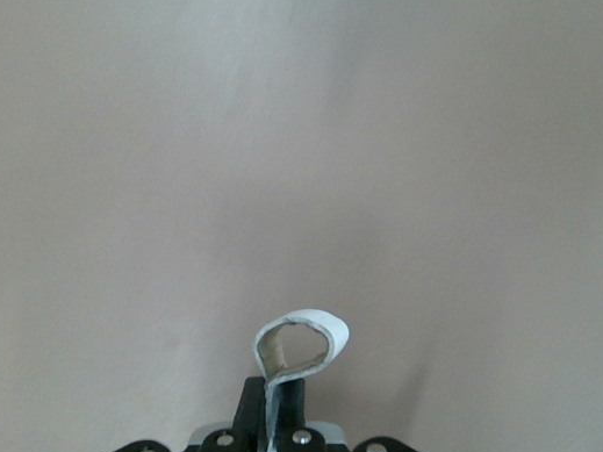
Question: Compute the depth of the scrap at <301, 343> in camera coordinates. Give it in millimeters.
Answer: 342 millimeters

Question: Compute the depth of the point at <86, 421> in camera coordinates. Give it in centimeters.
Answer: 39.8 centimeters

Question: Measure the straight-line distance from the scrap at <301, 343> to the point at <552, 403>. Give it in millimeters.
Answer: 266 millimeters

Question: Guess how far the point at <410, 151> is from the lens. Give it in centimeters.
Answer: 36.8 centimeters

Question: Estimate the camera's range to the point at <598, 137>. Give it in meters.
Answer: 0.376 meters

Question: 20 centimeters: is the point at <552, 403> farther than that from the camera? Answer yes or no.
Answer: yes

